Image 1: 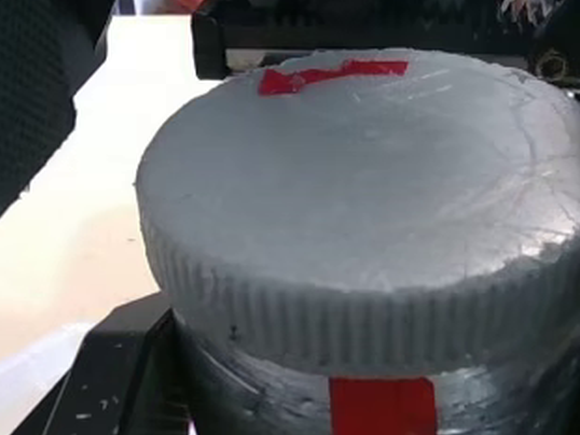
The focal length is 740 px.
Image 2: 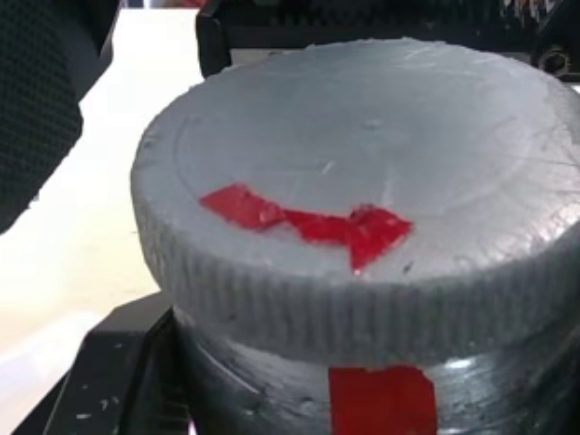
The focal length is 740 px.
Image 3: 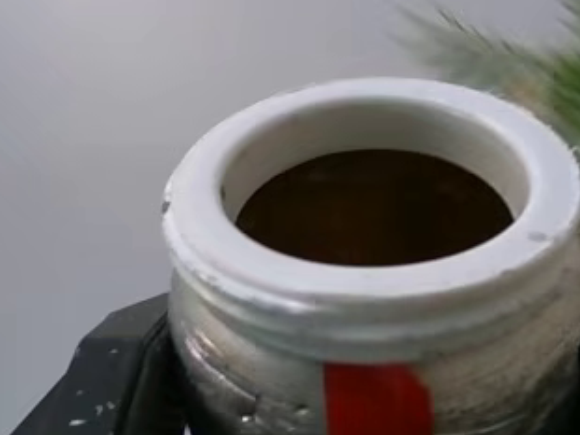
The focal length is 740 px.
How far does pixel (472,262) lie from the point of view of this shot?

It's about 60 millimeters away.

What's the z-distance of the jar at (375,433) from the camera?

63 millimeters.

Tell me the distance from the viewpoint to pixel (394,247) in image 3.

89 millimeters.

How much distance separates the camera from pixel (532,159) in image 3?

Depth: 72 millimeters.

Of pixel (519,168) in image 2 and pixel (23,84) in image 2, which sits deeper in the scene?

Pixel (23,84) in image 2 sits farther back.

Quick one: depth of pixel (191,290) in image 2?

Roughly 62 millimeters.

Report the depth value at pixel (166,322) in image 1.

The camera is 80 millimeters from pixel (166,322) in image 1.

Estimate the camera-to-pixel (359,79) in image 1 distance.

Somewhere near 82 millimeters.

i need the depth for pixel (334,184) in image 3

The depth is 86 millimeters.

